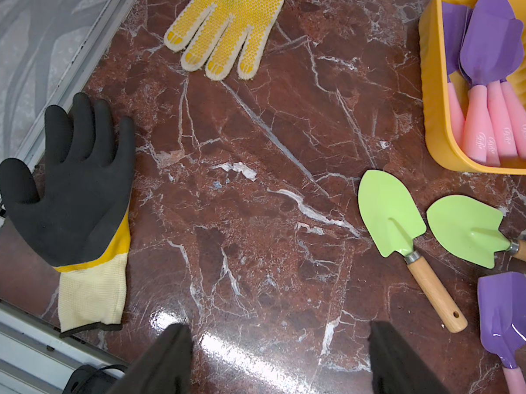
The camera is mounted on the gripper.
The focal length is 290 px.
**Looking from the camera, where would a wedge on the purple shovel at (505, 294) stop it from drifting sideways into the yellow dotted glove, left or right?**
left

**If the gripper's shell got scuffed by the purple shovel, which side, right or left in the camera's view, would the scuff least likely be on?**
left

